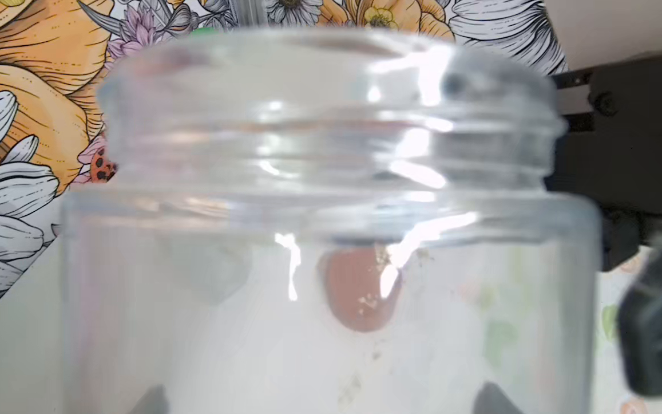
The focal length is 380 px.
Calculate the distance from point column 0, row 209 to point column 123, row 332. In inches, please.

A straight line from point column 0, row 209 to point column 123, row 332 would be 18.0 inches long.

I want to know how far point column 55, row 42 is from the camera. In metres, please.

The range from the camera to point column 55, row 42 is 0.404 metres.

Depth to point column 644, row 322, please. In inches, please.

From the lens, point column 644, row 322 is about 2.4 inches away.

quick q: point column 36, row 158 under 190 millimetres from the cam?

No.

